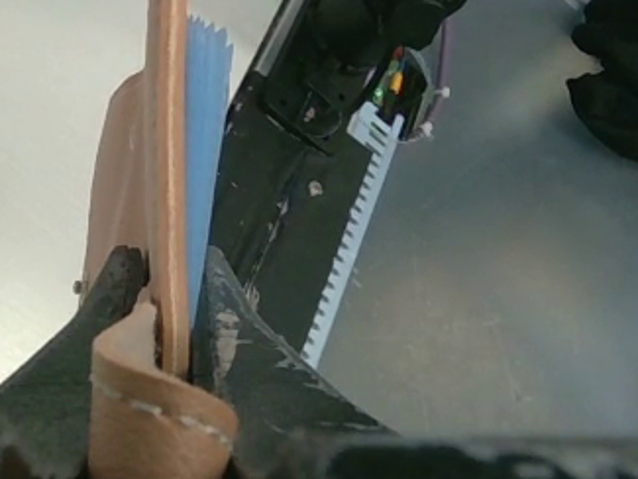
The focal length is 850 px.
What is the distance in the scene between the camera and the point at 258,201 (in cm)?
56.8

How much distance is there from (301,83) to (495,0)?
28.4 cm

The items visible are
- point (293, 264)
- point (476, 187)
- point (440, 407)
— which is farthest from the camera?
point (476, 187)

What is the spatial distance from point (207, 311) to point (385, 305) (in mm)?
512

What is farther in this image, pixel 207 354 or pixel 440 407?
pixel 440 407

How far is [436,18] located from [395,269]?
0.598ft

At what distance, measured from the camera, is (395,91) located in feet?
2.24

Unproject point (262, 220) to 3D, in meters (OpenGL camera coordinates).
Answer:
(-0.039, 0.013, -0.566)

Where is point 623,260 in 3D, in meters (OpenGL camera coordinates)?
(0.266, -0.016, -0.813)

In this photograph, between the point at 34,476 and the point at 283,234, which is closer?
the point at 34,476

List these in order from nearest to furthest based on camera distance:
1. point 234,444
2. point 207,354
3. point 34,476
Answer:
point 34,476 < point 234,444 < point 207,354

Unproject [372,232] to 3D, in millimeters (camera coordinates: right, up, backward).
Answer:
(35, 6, -627)

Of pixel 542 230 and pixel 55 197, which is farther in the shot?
pixel 542 230

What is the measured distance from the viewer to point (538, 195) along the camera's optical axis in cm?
76.1

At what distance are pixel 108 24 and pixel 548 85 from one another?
45.0cm

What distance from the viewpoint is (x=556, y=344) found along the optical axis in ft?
2.37

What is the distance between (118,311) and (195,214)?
0.02 metres

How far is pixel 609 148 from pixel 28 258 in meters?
0.59

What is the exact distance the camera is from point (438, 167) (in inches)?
27.18

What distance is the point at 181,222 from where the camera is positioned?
0.323 ft

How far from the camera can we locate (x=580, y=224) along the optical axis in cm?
78.6

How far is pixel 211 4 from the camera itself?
588mm

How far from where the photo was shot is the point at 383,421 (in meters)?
0.59
